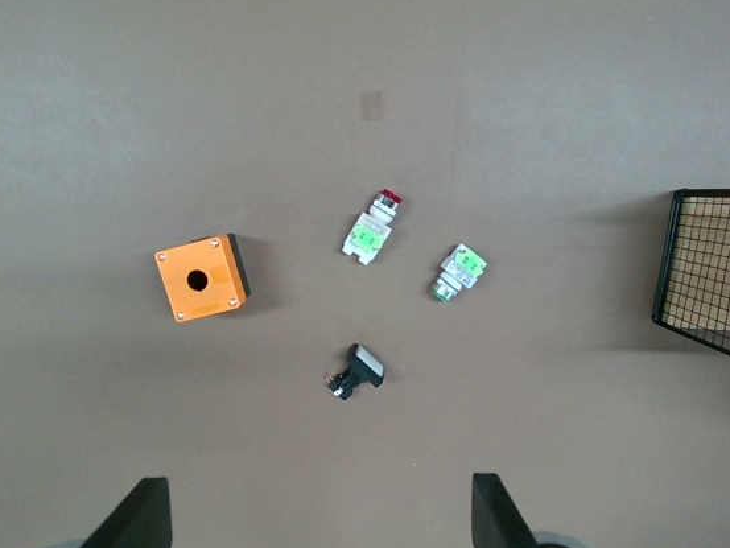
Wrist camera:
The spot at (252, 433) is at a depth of 623 mm.
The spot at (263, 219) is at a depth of 581 mm.
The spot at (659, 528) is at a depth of 658 mm.
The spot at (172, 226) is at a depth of 579 mm.
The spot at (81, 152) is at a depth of 563 mm.
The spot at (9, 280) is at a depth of 584 mm.
